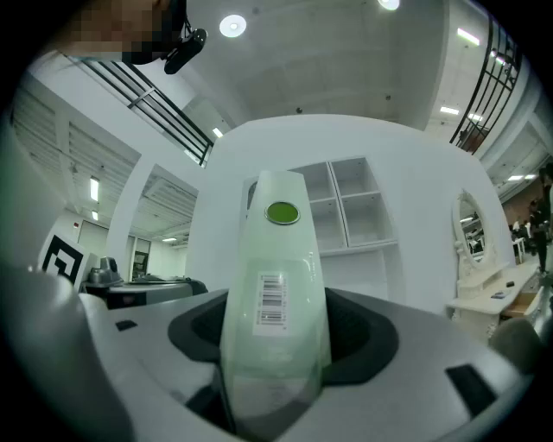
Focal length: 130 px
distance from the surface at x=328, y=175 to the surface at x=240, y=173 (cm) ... 113
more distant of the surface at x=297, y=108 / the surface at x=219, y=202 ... surface at x=297, y=108
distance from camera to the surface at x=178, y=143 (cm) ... 181
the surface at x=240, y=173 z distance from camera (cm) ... 157
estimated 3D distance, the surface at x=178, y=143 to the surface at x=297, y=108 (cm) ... 389
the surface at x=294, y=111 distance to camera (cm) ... 373
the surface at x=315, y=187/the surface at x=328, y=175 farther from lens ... surface at x=315, y=187
